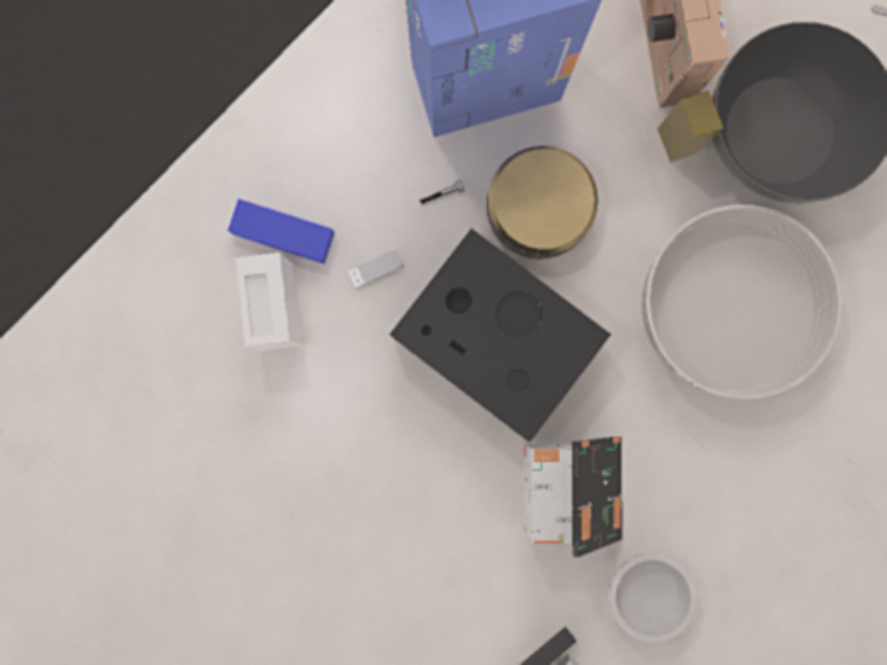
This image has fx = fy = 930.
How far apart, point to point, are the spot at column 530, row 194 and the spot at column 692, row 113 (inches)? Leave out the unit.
5
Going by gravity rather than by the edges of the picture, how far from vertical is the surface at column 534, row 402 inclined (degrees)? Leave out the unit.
90
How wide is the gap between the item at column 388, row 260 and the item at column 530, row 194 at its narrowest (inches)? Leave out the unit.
3
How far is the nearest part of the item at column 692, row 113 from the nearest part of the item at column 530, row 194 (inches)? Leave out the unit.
3
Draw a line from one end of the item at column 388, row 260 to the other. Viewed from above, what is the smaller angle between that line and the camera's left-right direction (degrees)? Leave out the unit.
25
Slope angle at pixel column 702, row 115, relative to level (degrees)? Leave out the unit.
0
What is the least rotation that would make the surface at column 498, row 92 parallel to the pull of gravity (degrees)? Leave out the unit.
0
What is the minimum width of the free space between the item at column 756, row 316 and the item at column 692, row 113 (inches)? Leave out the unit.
2
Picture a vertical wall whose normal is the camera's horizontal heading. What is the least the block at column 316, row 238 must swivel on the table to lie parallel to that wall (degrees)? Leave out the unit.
18
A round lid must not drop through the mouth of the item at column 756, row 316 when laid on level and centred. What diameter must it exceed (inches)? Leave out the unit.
6
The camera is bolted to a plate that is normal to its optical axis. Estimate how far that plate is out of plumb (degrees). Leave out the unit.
86
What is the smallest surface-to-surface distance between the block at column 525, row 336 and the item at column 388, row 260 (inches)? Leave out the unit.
1
